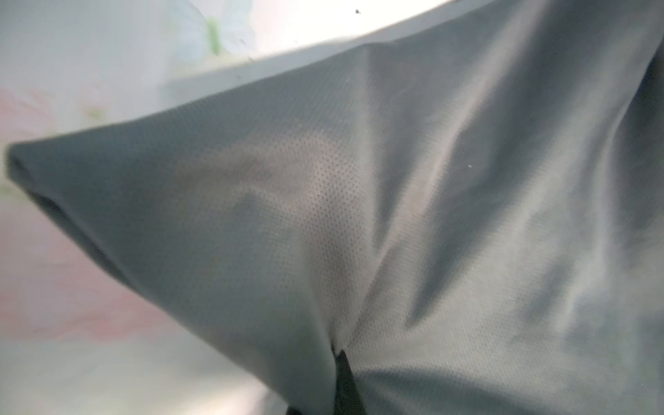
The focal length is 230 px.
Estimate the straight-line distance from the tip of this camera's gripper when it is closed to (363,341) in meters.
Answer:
0.02

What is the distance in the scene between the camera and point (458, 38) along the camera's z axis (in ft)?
0.32

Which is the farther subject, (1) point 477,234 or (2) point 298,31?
(2) point 298,31

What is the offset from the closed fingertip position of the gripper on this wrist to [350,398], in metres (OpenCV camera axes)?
(0.008, -0.005, -0.028)

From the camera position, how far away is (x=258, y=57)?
0.11m

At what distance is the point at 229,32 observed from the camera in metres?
0.11

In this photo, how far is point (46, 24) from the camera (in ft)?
0.34

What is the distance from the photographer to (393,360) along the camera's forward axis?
0.322 ft

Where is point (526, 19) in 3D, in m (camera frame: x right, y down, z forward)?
(0.085, -0.080, 0.098)

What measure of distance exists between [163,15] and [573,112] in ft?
0.59

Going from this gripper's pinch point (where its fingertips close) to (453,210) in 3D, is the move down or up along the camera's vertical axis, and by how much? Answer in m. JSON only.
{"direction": "up", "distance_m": 0.056}

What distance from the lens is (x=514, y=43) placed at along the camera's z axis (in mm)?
97

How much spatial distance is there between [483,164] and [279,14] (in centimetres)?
11.1

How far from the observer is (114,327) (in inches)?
4.03

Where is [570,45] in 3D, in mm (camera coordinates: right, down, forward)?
(102, -69, 97)

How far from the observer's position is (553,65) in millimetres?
97

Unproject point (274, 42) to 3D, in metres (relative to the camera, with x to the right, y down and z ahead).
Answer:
(-0.023, -0.079, 0.109)

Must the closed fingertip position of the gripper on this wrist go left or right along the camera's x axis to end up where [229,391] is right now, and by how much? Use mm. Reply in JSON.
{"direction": "left", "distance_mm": 42}

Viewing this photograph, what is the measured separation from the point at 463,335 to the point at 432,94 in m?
0.09

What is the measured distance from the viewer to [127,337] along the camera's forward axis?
0.10m

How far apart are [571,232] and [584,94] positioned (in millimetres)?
53

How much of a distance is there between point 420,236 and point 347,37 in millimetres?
92

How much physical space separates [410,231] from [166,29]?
13.7 cm
